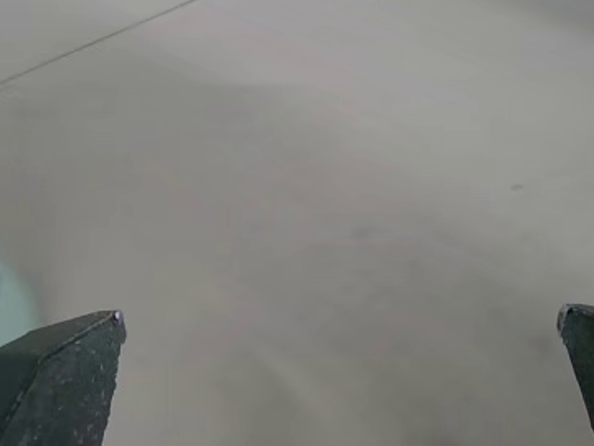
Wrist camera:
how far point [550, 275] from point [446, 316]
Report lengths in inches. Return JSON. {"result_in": 1.1}
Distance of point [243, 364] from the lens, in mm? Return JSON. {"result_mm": 152}
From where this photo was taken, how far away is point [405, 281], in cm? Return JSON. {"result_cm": 16.5}
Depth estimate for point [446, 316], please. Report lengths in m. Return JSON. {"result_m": 0.154}
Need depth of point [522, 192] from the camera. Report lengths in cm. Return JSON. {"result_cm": 18.3}
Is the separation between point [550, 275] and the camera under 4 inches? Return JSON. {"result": false}
